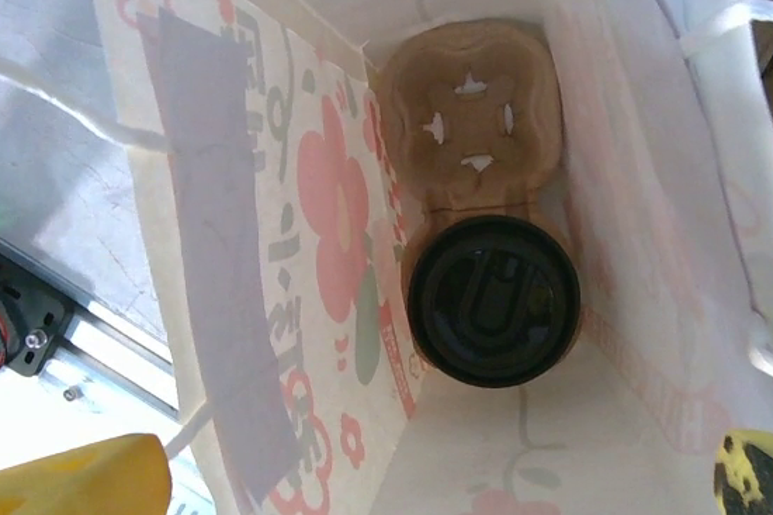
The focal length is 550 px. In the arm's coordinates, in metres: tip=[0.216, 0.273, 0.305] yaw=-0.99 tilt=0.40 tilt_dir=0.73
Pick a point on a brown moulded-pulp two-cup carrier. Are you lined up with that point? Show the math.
Brown moulded-pulp two-cup carrier: pixel (470, 124)
Going straight down, the gripper lands at: (460, 300)
Error right in the picture ≈ 0.006 m
Error up in the picture ≈ 0.104 m
Picture right, in the arm's axes = (cos(yaw), sin(yaw)) = (cos(-0.99), sin(-0.99)) = (0.549, -0.836)
Picture up, in the arm's axes = (-sin(yaw), cos(yaw)) = (0.836, 0.549)
Move = error right × picture right + error up × picture up = 0.006 × (0.549, -0.836) + 0.104 × (0.836, 0.549) = (0.090, 0.052) m
Target = tip + move = (0.216, 0.273) + (0.090, 0.052) = (0.306, 0.325) m
Distance to move = √(0.090² + 0.052²) = 0.104 m
Lined up (within 0.02 m)? 0.104 ≥ 0.02, so no
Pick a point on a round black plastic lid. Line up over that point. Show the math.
Round black plastic lid: pixel (496, 301)
Going straight down, the gripper lands at: (460, 300)
Error right in the picture ≈ 0.017 m
Error up in the picture ≈ -0.001 m
Picture right, in the arm's axes = (cos(yaw), sin(yaw)) = (cos(-0.99), sin(-0.99)) = (0.549, -0.836)
Picture up, in the arm's axes = (-sin(yaw), cos(yaw)) = (0.836, 0.549)
Move = error right × picture right + error up × picture up = 0.017 × (0.549, -0.836) + (-0.001) × (0.836, 0.549) = (0.008, -0.015) m
Target = tip + move = (0.216, 0.273) + (0.008, -0.015) = (0.224, 0.258) m
Distance to move = √(0.008² + (-0.015)²) = 0.017 m
Lined up before the move (within 0.02 m)? 0.017 < 0.02, so yes
